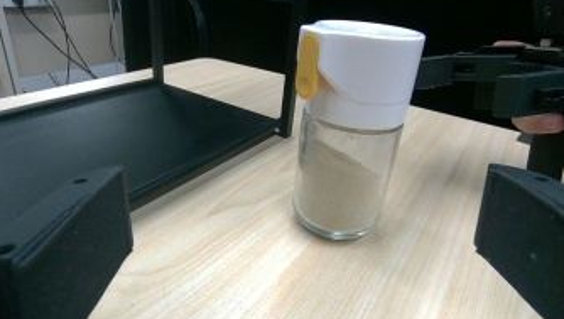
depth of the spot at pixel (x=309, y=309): 20 centimetres.
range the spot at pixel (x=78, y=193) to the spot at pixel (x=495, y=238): 10 centimetres.
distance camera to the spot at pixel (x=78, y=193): 7 centimetres.
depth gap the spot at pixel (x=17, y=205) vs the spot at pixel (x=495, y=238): 15 centimetres.
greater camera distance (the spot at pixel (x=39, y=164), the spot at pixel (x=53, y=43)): The spot at pixel (x=53, y=43).
